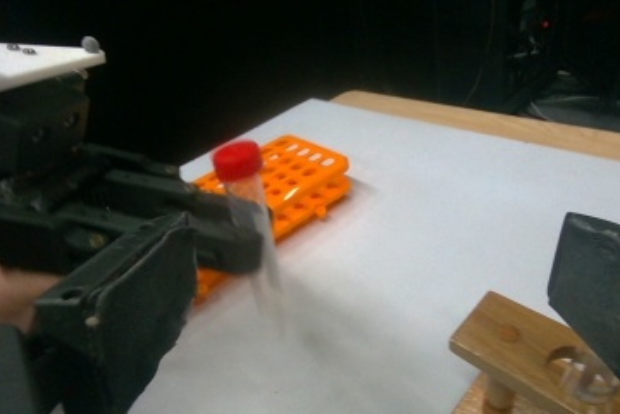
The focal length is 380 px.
The orange rack at (307, 183), when compared with the wooden stand at (510, 340) in the photo, sits on the left.
The vertical direction in the picture that takes the wooden stand at (510, 340) to the red cap at (236, 159) is up.
the wooden stand at (510, 340) is the destination; in depth from the camera, the orange rack at (307, 183) goes closer
Measured against the wooden stand at (510, 340), the red cap at (236, 159) falls to the left in the image.
